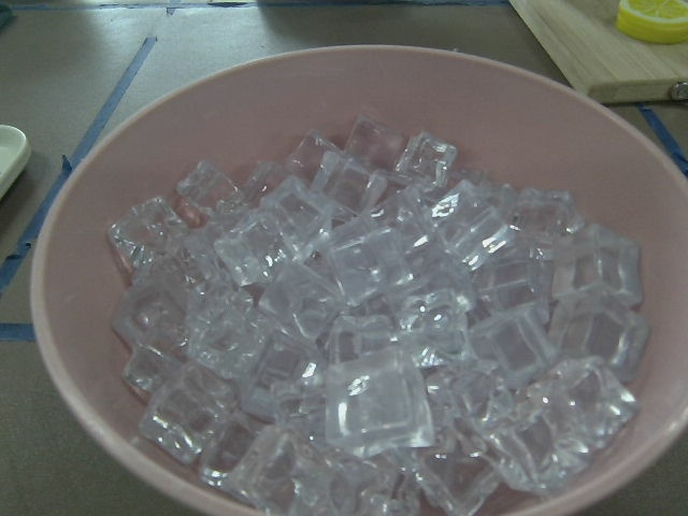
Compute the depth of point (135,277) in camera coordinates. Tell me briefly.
179 mm from the camera.

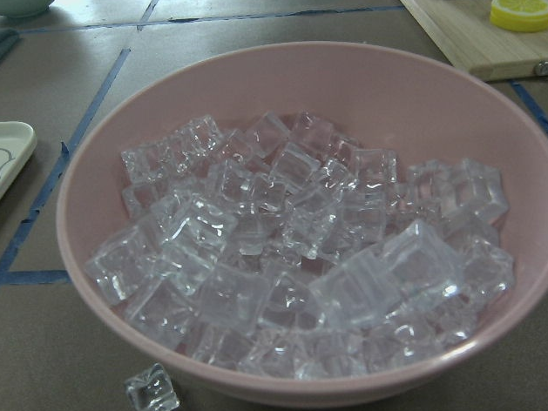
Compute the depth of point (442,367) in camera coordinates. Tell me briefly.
109 mm from the camera.

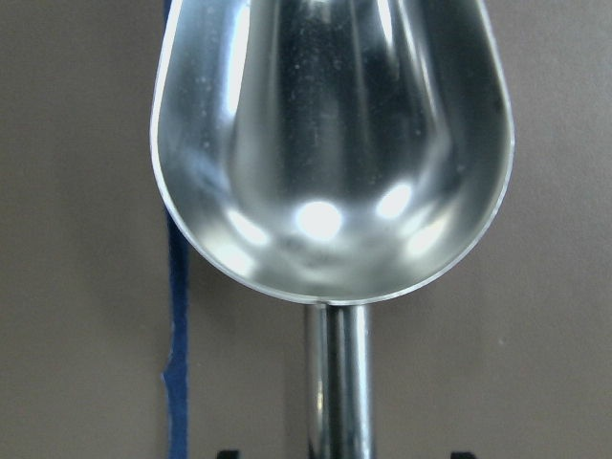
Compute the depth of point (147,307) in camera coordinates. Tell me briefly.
165 mm from the camera.

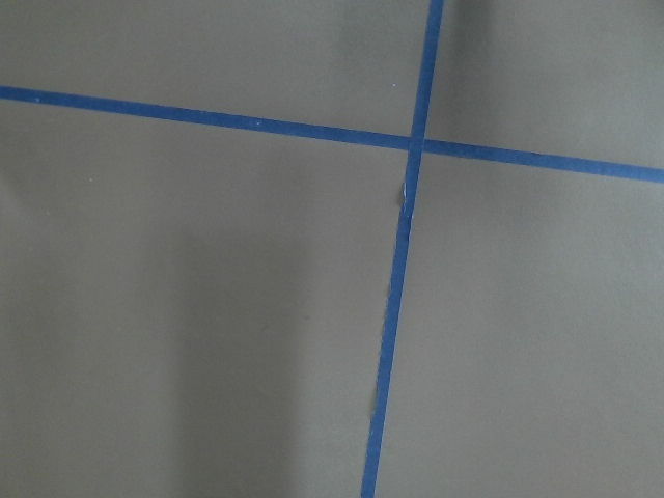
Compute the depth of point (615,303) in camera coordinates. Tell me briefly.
351 mm from the camera.

